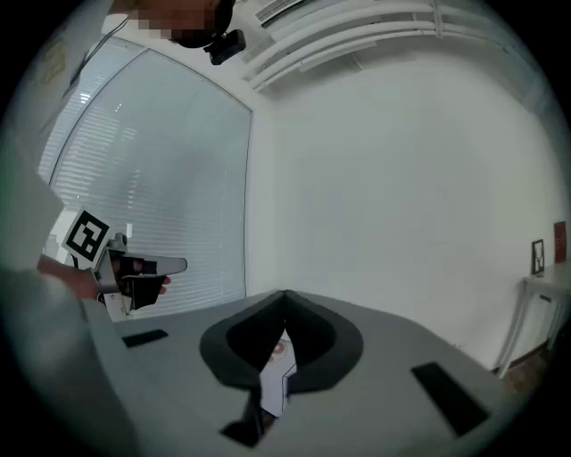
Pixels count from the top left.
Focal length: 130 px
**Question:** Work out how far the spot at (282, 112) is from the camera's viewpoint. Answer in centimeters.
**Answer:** 115.3

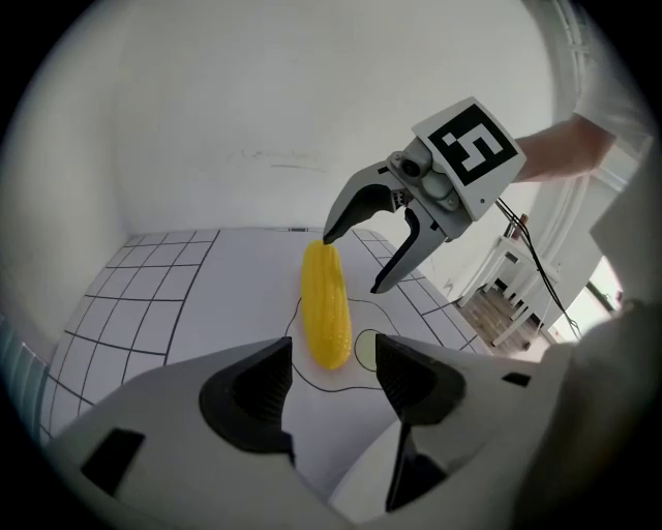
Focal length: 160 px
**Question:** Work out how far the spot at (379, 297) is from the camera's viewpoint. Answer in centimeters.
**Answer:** 21.6

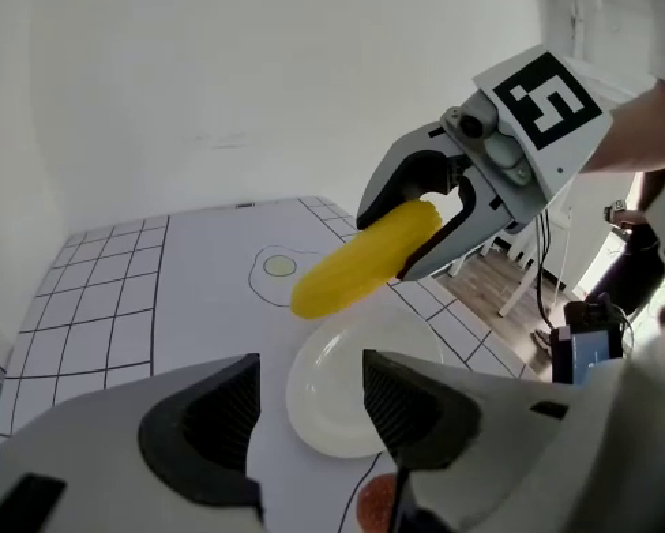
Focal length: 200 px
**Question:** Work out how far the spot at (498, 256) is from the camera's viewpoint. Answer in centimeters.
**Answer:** 215.2

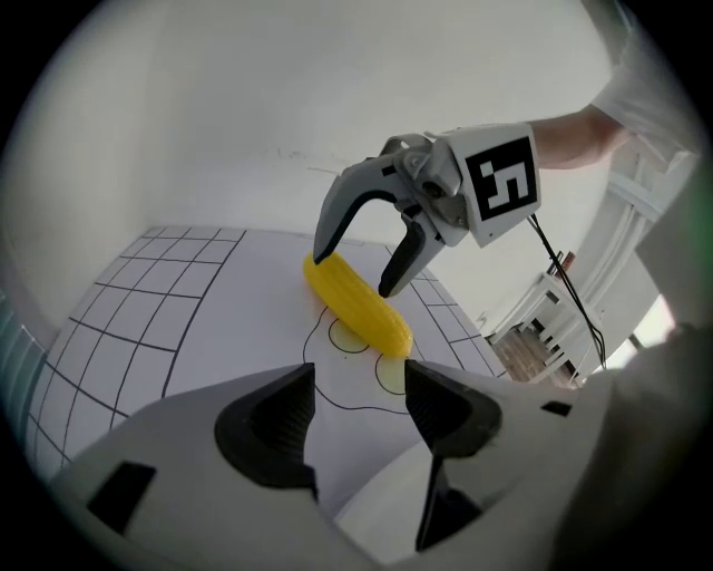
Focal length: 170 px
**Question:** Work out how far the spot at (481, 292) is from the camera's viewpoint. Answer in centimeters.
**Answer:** 67.4

